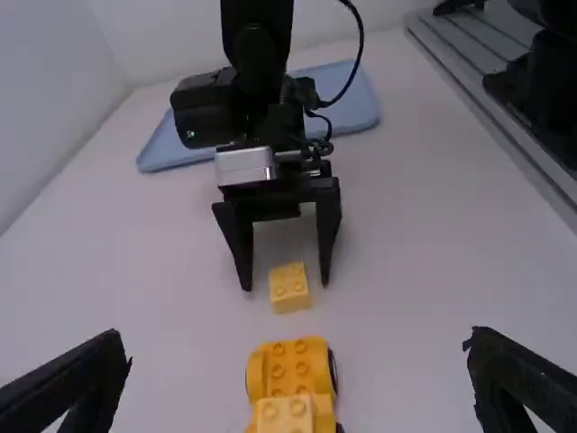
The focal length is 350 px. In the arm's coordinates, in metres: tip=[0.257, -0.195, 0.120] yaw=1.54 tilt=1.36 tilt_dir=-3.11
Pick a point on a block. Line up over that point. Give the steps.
Block: pixel (287, 280)
Spot straight below the gripper: below the image
Gap right in the image ≈ -0.047 m
Gap up in the image ≈ 0.147 m
Image right, in the arm's axes = (cos(yaw), sin(yaw)) = (cos(1.54), sin(1.54)) = (0.031, 1.000)
Image up, in the arm's axes = (-sin(yaw), cos(yaw)) = (-1.000, 0.031)
Move = gap right · image right + gap up · image up = -0.047 · (0.031, 1.000) + 0.147 · (-1.000, 0.031) = (-0.148, -0.042) m
Target = tip + move = (0.257, -0.195) + (-0.148, -0.042) = (0.109, -0.237) m
Length of the move = √((-0.148)² + (-0.042)²) = 0.154 m
Lined up to begin with (within 0.02 m)? 0.154 ≥ 0.02, so no
